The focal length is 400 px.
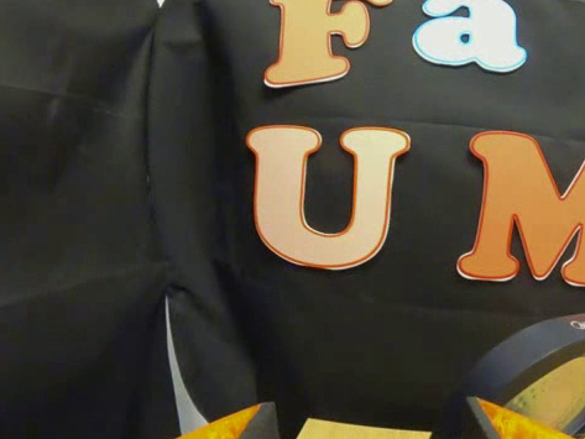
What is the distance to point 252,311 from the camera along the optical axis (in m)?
0.897

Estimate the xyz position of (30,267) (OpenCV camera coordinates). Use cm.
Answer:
(-44.6, 8.1, 55.5)

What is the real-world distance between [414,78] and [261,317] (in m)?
0.668

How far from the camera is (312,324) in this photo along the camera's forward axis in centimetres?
81.7

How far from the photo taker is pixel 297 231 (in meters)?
0.785

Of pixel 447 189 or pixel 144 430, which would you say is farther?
pixel 144 430

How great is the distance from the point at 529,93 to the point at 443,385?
0.696 meters

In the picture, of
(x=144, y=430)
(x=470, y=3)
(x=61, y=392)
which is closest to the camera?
(x=61, y=392)

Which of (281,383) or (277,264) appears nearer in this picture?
(277,264)

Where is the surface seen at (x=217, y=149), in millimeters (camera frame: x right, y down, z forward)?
(-178, -184, 892)

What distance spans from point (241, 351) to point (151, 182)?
1.741 ft

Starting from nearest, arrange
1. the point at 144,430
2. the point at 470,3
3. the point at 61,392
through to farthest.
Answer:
the point at 61,392 < the point at 470,3 < the point at 144,430

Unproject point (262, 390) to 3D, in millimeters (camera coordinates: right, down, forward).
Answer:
(-97, 517, 979)

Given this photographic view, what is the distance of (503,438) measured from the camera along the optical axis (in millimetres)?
98

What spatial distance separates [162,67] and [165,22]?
0.154 meters

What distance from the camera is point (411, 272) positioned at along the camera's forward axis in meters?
0.712

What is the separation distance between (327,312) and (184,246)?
1.235ft

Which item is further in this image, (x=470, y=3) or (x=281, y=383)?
(x=281, y=383)

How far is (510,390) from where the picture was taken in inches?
9.06

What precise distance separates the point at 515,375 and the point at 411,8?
0.790 meters

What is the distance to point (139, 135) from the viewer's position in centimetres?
86.4

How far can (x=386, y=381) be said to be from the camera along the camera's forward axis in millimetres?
761

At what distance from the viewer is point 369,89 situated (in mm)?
718
